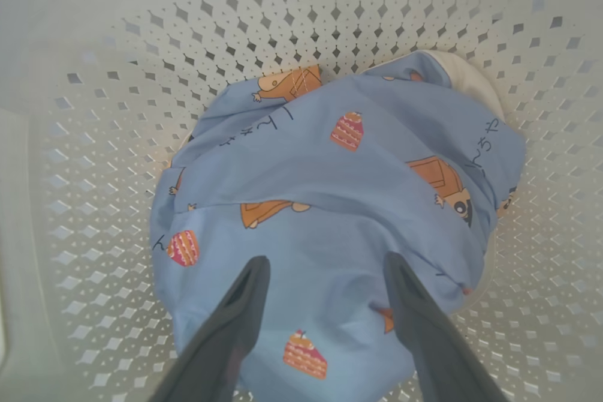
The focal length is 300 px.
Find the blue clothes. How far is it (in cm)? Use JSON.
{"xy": [335, 180], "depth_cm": 14.3}
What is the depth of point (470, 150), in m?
0.18
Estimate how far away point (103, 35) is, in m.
0.13
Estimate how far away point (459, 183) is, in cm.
16.7
